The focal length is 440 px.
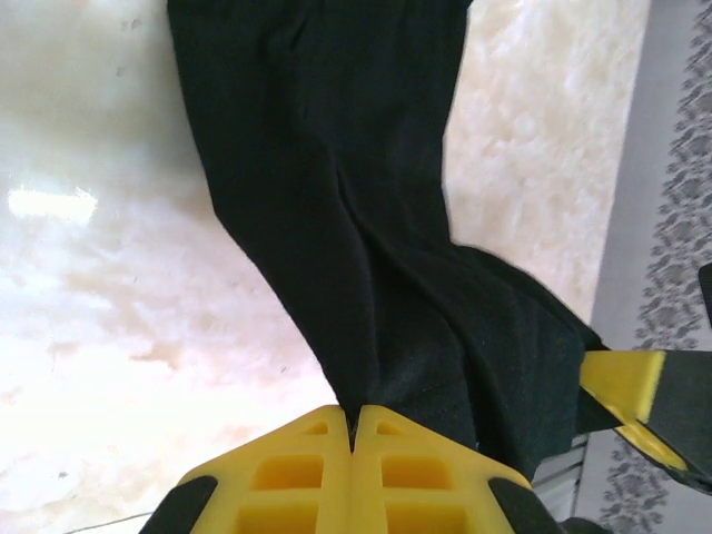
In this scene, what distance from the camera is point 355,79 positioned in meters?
0.272

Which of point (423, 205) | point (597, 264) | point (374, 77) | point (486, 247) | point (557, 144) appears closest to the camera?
point (374, 77)

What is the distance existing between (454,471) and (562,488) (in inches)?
26.67

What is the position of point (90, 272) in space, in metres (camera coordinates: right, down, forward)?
(-0.115, 0.001, 0.194)

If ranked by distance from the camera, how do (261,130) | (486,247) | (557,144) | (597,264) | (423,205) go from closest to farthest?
(261,130) < (423,205) < (486,247) < (557,144) < (597,264)

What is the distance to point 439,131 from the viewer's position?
13.01 inches

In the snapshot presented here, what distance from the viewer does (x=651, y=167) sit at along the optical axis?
0.628m

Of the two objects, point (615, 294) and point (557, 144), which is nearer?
point (557, 144)

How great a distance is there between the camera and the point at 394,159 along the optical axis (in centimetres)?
29.8

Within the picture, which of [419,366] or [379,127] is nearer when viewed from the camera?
[419,366]

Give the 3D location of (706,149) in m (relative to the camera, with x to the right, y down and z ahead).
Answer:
(0.483, -0.163, 0.583)

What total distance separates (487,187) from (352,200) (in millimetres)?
188

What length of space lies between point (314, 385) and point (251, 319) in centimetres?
6.8

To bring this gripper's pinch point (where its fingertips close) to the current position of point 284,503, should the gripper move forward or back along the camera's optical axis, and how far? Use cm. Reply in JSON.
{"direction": "back", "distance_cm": 3.5}

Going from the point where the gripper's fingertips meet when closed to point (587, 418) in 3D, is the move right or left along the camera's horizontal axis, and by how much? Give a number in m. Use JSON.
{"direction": "right", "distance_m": 0.125}

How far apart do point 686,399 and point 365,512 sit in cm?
20.7

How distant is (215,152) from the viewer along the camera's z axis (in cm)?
21.7

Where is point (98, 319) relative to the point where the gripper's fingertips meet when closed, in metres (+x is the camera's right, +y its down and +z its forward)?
(-0.115, -0.012, 0.105)

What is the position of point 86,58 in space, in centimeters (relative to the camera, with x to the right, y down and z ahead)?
(-11.1, -8.9, 18.2)

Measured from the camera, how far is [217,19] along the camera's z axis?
0.697ft

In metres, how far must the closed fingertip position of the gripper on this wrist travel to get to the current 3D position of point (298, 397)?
0.196

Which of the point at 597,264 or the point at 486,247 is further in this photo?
the point at 597,264

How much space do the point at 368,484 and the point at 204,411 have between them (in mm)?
201

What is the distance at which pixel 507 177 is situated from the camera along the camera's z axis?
1.342 ft

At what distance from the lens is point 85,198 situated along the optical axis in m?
0.189

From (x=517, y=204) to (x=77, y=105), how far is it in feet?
1.223

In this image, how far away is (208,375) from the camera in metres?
0.238
